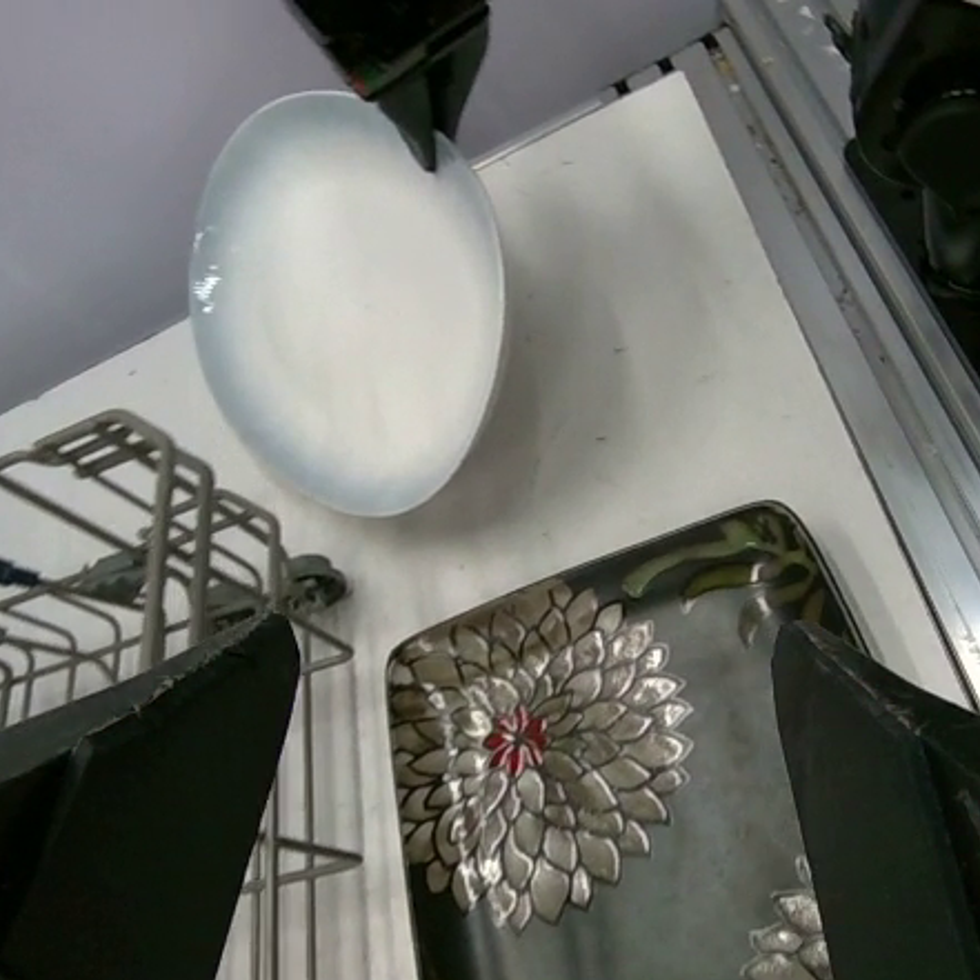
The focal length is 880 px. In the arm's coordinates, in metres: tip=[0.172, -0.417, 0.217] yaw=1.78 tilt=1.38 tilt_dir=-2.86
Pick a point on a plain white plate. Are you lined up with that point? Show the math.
Plain white plate: at (347, 267)
Spot straight below the gripper: (752, 821)
Gap right in the picture ≈ -0.174 m
Gap up in the picture ≈ 0.282 m
Picture right, in the arm's axes = (cos(yaw), sin(yaw)) = (cos(1.78), sin(1.78)) = (-0.208, 0.978)
Picture up, in the arm's axes = (-sin(yaw), cos(yaw)) = (-0.978, -0.208)
Move = gap right × picture right + gap up × picture up = -0.174 × (-0.208, 0.978) + 0.282 × (-0.978, -0.208) = (-0.240, -0.229) m
New position = tip + move = (0.172, -0.417) + (-0.240, -0.229) = (-0.068, -0.646) m
Length of the move = √((-0.240)² + (-0.229)²) = 0.332 m
Lined up (within 0.02 m)? 0.332 ≥ 0.02, so no
